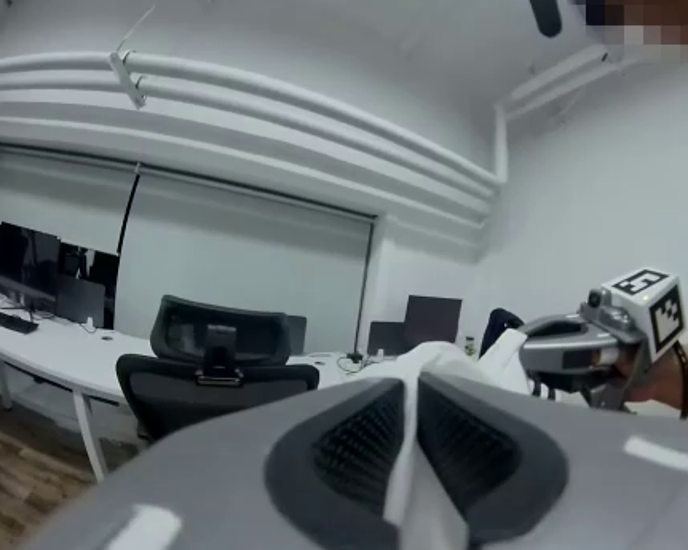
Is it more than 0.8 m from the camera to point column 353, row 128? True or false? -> true
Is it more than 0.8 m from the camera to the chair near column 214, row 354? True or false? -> false
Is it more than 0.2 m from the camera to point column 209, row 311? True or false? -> true
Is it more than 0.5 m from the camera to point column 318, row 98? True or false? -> true
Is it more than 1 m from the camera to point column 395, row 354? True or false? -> true
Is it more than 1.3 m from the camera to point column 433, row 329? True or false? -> true
